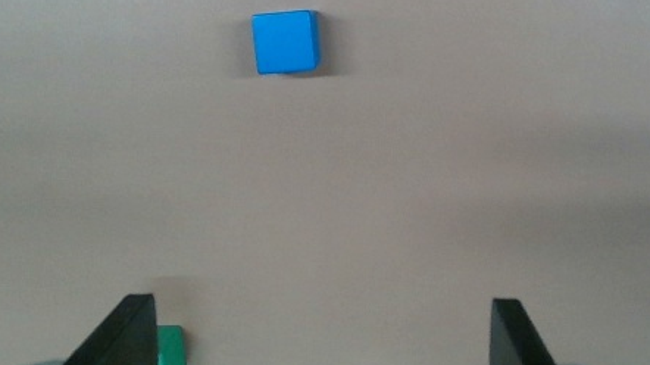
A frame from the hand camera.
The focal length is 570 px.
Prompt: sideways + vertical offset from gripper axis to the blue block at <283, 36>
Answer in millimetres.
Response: left by 56mm / up by 81mm

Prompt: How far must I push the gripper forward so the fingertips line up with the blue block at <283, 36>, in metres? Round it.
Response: 0.32m

